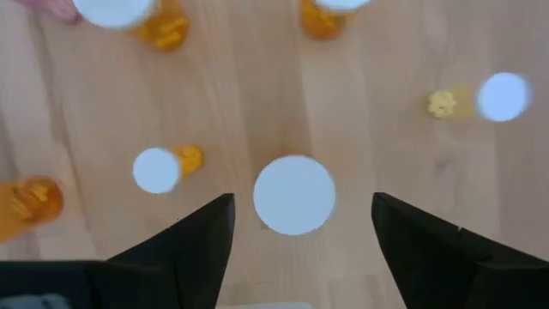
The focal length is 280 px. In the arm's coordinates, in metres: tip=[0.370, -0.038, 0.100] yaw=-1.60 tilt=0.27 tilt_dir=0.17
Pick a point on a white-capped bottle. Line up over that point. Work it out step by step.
White-capped bottle: at (293, 195)
Spot straight below the gripper: (299, 183)
Offset right in the image ≈ -0.003 m
Offset up in the image ≈ -0.007 m
Image right, in the arm's axes = (cos(yaw), sin(yaw)) = (cos(-1.60), sin(-1.60)) = (-0.029, -1.000)
Image up, in the arm's axes = (-sin(yaw), cos(yaw)) = (1.000, -0.029)
Move = offset right * image right + offset up * image up = -0.003 * (-0.029, -1.000) + (-0.007) * (1.000, -0.029) = (-0.007, 0.003) m
New position = tip + move = (0.370, -0.038) + (-0.007, 0.003) = (0.363, -0.035) m
Distance to move = sqrt((-0.007)^2 + 0.003^2) = 0.008 m
Lined up to begin with (within 0.02 m)? 0.008 < 0.02, so yes
